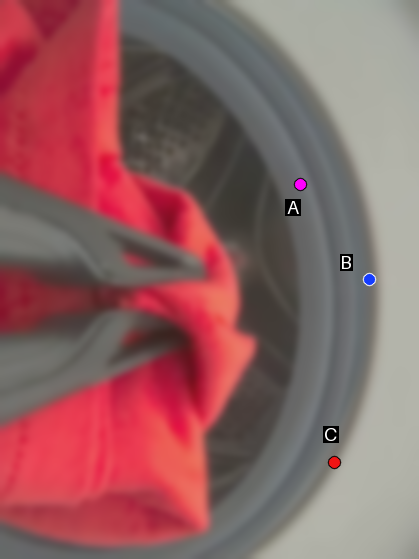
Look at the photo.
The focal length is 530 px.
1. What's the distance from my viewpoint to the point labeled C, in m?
~0.226 m
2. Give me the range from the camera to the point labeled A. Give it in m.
~0.218 m
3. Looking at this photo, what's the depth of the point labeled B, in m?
~0.215 m
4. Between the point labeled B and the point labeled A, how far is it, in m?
~0.049 m
